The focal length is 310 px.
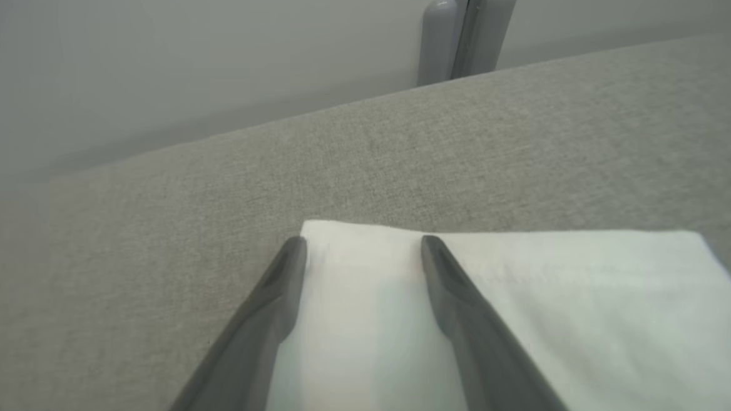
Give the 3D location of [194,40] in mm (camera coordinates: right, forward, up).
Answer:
(-179, 326, 173)

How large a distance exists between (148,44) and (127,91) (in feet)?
0.235

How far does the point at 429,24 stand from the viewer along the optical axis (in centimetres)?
37.3

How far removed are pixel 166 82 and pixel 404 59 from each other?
0.293 metres

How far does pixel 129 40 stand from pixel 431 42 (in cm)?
33.4

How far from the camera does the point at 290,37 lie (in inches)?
13.86

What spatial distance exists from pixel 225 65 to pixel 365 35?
16.8cm

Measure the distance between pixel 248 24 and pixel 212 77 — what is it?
0.266 ft

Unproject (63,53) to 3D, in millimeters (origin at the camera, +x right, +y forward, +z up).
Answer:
(-300, 299, 152)

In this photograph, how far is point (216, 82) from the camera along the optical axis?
375 mm

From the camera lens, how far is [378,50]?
39.5 cm

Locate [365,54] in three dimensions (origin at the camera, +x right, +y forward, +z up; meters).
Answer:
(0.001, 0.396, 0.192)

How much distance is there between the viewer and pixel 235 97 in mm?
402

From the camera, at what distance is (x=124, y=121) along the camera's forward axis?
0.385 meters

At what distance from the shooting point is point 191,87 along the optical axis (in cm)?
37.3

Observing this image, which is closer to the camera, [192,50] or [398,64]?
[192,50]

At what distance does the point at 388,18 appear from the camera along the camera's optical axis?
360 millimetres

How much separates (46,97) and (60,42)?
0.081 meters

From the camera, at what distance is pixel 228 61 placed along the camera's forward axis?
0.358 m
